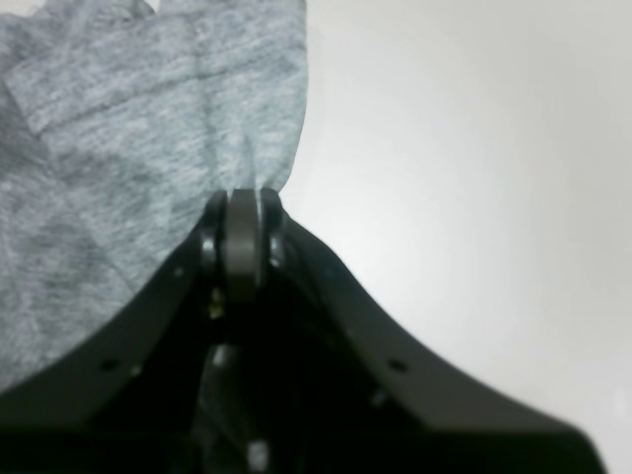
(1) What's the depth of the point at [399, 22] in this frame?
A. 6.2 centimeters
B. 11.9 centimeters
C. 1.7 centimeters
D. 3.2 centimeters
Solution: B
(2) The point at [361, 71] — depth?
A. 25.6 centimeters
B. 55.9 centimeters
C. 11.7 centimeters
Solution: C
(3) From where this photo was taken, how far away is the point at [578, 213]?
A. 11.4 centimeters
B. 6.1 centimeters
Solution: A
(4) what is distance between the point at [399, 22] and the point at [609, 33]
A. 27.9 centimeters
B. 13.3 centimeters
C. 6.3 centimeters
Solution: C
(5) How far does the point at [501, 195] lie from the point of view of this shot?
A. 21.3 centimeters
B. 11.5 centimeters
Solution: B
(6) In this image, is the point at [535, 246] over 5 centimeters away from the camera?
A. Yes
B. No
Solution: A
